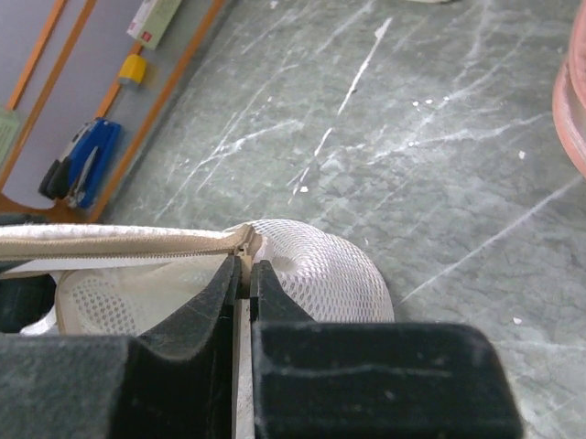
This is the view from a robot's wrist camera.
A string stretched from pixel (402, 33) to pixel (317, 100) would measure 10 centimeters.
Of pixel (555, 398) and pixel (177, 224), the one with the larger depth is pixel (177, 224).
Pixel (555, 398) lies at a distance from pixel (581, 21) of about 21 centimeters.
Of pixel (114, 115) and pixel (581, 21), the one sitting further away is pixel (114, 115).
From the camera, pixel (130, 191) is more distant than pixel (402, 33) by 23 centimeters.
